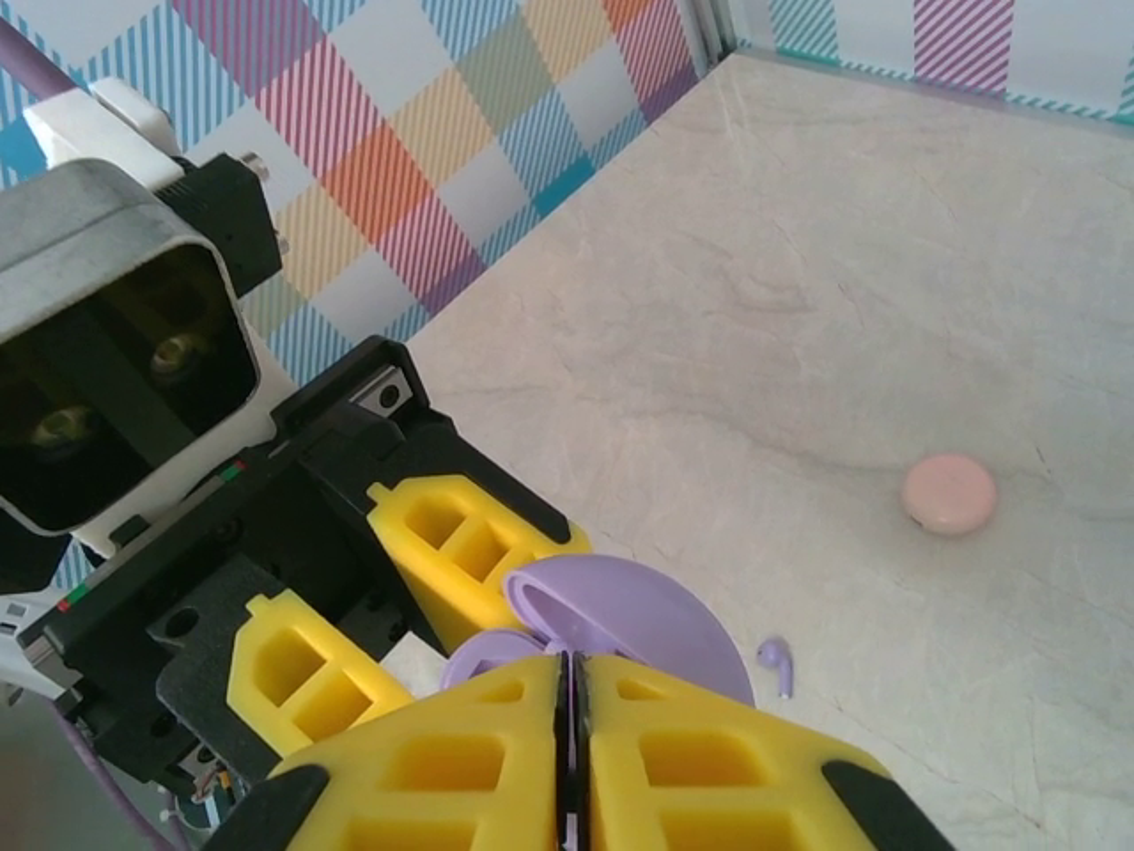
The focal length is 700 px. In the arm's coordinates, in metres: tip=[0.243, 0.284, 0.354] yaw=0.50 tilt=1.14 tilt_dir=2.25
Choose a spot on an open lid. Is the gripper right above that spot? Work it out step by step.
Open lid: at (647, 612)
Going straight down, the gripper lands: below the picture
Gap right in the picture ≈ 0.009 m
Gap up in the picture ≈ 0.012 m
Picture right, in the arm's axes = (cos(yaw), sin(yaw)) = (cos(0.50), sin(0.50)) = (0.878, 0.479)
Picture up, in the arm's axes = (-sin(yaw), cos(yaw)) = (-0.479, 0.878)
Move = gap right * picture right + gap up * picture up = 0.009 * (0.878, 0.479) + 0.012 * (-0.479, 0.878) = (0.002, 0.015) m
Goal = tip + move = (0.243, 0.284) + (0.002, 0.015) = (0.245, 0.299) m
Length of the move = sqrt(0.002^2 + 0.015^2) = 0.015 m
Lined up (within 0.02 m)? 0.015 < 0.02, so yes
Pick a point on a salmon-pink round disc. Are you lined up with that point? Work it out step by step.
Salmon-pink round disc: at (950, 491)
Going straight down, the gripper lands: below the picture
Gap right in the picture ≈ 0.116 m
Gap up in the picture ≈ 0.186 m
Picture right, in the arm's axes = (cos(yaw), sin(yaw)) = (cos(0.50), sin(0.50)) = (0.878, 0.479)
Picture up, in the arm's axes = (-sin(yaw), cos(yaw)) = (-0.479, 0.878)
Move = gap right * picture right + gap up * picture up = 0.116 * (0.878, 0.479) + 0.186 * (-0.479, 0.878) = (0.013, 0.219) m
Goal = tip + move = (0.243, 0.284) + (0.013, 0.219) = (0.256, 0.503) m
Length of the move = sqrt(0.013^2 + 0.219^2) = 0.219 m
Lined up (within 0.02 m)? 0.219 >= 0.02, so no
